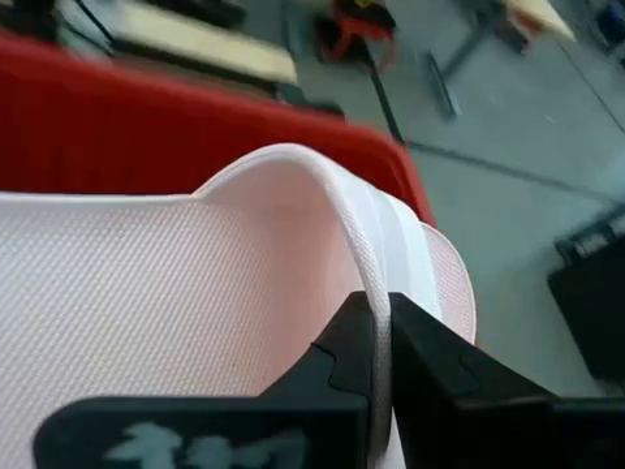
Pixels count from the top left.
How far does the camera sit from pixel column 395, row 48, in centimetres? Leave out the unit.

287.7

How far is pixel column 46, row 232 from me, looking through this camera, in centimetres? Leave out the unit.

13.8

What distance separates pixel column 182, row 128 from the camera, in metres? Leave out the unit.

0.361

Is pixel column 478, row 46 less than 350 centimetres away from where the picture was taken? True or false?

true

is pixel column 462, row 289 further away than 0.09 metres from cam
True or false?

true

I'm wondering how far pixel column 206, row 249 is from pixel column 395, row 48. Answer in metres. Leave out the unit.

3.073

